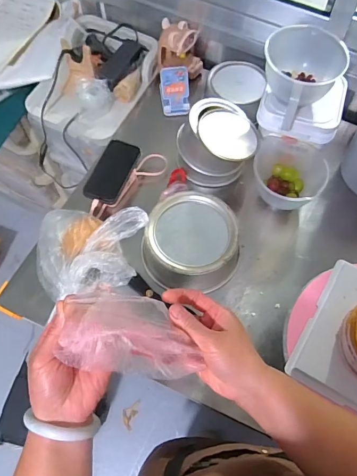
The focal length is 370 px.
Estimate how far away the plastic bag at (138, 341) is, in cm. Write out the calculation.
Edges: (57, 340), (201, 356)
Physical size ≈ 14.6 cm
Apparent size = √((201 - 57)² + (356 - 340)²) = 145 px
Depth = focal length × physical size / apparent size = 370 × 14.6 / 145 = 37.3 cm
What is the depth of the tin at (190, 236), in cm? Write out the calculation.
Edges: (190, 190), (190, 289)
Physical size ≈ 20.1 cm
Apparent size = 289 - 190 = 99 px
Depth = focal length × physical size / apparent size = 370 × 20.1 / 99 = 75.1 cm
